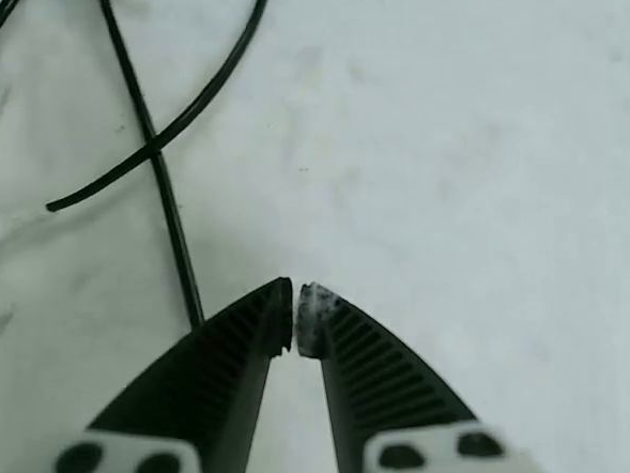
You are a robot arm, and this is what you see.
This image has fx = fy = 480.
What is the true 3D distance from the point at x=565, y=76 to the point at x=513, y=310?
3.2 inches
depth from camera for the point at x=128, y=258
7.1 inches
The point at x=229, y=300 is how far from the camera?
7.0 inches
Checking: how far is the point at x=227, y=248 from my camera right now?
7.0 inches
